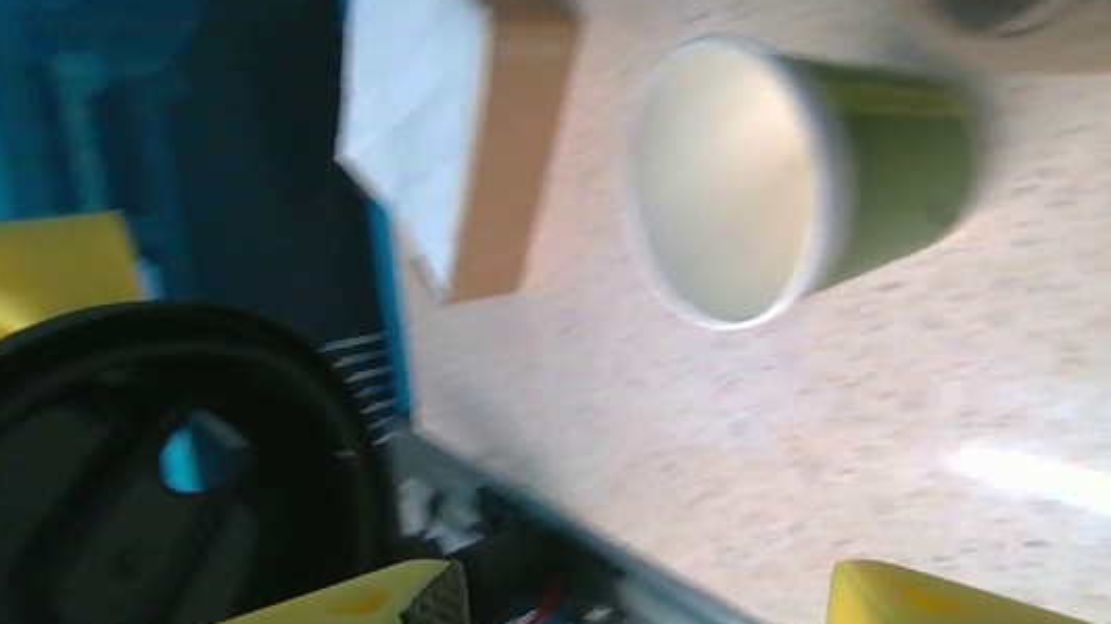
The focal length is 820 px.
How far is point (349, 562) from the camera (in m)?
0.164
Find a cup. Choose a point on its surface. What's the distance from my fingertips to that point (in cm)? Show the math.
Where the fingertips would meet: at (641, 599), depth ≈ 9.3 cm
Cup: at (786, 174), depth ≈ 25.2 cm
Forward = object depth − fingertip depth = 25.2 − 9.3 = 15.9 cm
Right of the fingertips ≈ 4.7 cm
Down from the fingertips ≈ -7.2 cm
Total distance = √(forward² + right² + down²) = √(15.9² + 4.7² + (-7.2)²) = 18.1 cm
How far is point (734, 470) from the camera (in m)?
0.432
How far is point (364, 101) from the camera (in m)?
0.611
